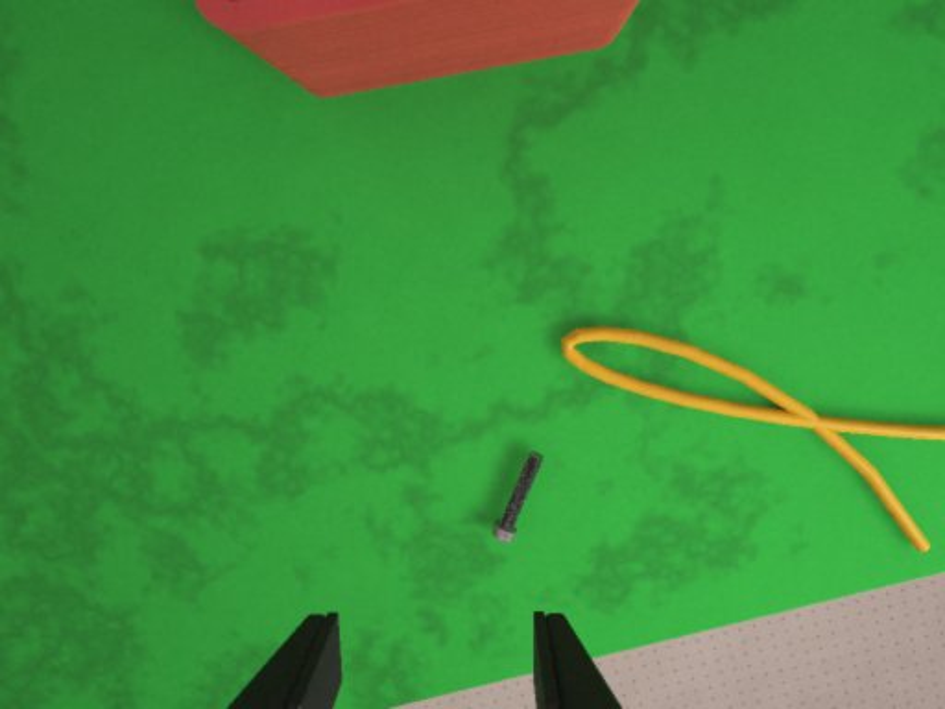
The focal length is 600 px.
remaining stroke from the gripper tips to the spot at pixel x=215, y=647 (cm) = 13.6
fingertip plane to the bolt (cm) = 12.4
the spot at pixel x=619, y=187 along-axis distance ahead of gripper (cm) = 12.6
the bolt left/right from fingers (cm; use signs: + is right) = 2.2
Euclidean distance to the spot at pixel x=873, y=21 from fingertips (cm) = 23.8
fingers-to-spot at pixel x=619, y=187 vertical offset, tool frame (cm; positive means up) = 9.5
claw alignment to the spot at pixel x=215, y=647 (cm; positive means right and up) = -11.0, -10.0
